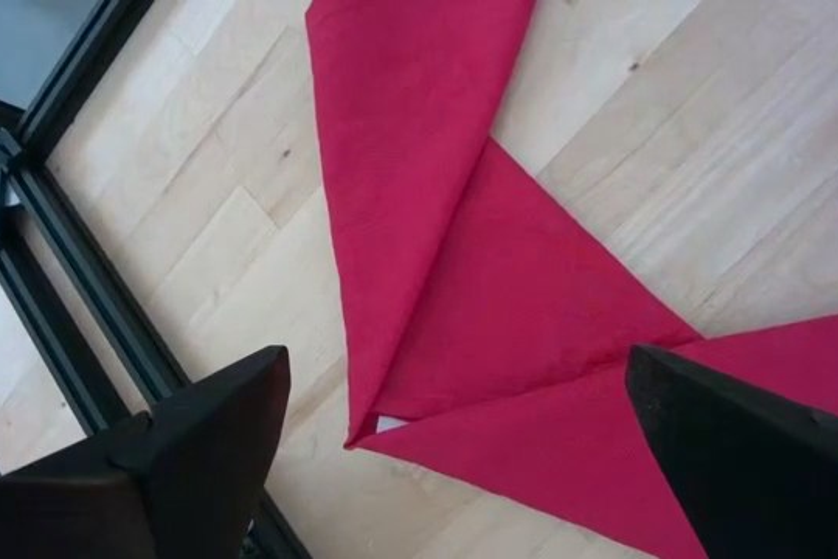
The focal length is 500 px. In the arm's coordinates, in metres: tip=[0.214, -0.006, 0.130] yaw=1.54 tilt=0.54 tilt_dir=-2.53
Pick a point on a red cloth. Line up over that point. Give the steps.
Red cloth: at (497, 309)
Spot straight below the gripper: (537, 344)
Gap right in the image ≈ -0.020 m
Gap up in the image ≈ 0.017 m
Image right, in the arm's axes = (cos(yaw), sin(yaw)) = (cos(1.54), sin(1.54)) = (0.031, 1.000)
Image up, in the arm's axes = (-sin(yaw), cos(yaw)) = (-1.000, 0.031)
Move = gap right × image right + gap up × image up = -0.020 × (0.031, 1.000) + 0.017 × (-1.000, 0.031) = (-0.018, -0.019) m
Goal = tip + move = (0.214, -0.006) + (-0.018, -0.019) = (0.196, -0.025) m
Length of the move = √((-0.018)² + (-0.019)²) = 0.026 m
Already lined up (within 0.02 m)? 0.026 ≥ 0.02, so no
